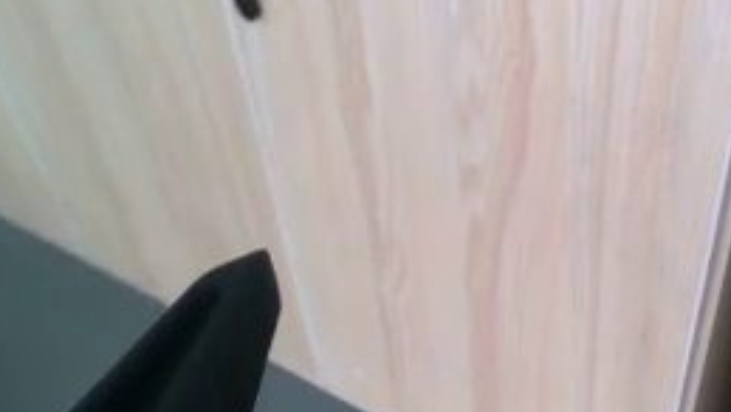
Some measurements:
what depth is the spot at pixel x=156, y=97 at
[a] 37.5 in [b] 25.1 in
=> a
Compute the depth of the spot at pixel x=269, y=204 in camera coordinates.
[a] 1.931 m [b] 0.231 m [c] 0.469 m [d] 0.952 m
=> d
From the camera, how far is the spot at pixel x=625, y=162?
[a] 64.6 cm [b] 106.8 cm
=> a
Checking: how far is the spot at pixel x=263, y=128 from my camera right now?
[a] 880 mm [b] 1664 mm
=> a
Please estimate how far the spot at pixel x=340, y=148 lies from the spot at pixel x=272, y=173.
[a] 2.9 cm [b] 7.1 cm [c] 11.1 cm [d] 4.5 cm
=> c
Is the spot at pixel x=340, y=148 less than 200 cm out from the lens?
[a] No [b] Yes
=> b
